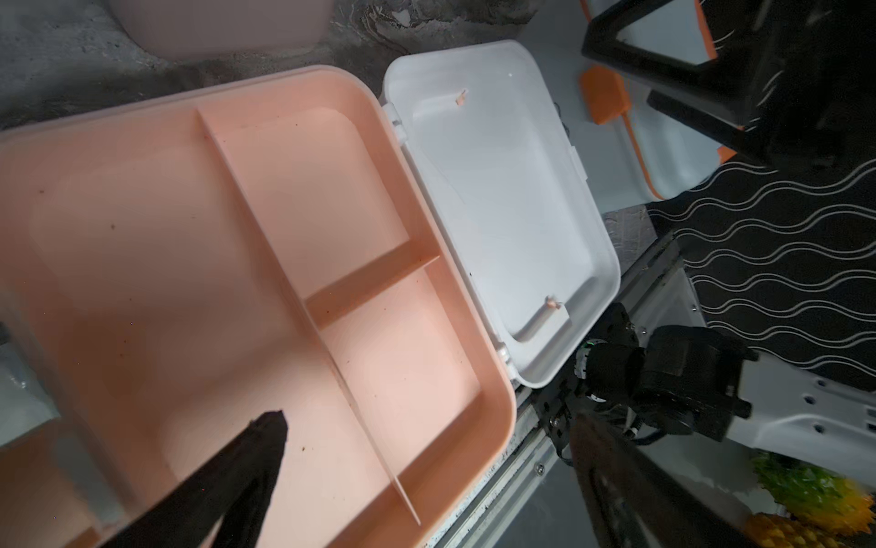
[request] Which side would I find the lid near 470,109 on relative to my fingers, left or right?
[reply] right
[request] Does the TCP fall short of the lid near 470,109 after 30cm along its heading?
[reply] nope
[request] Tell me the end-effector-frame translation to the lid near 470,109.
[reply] right by 2.7cm; up by 8.0cm; forward by 17.2cm
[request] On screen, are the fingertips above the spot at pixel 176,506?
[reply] yep
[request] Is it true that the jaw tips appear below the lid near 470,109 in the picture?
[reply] yep
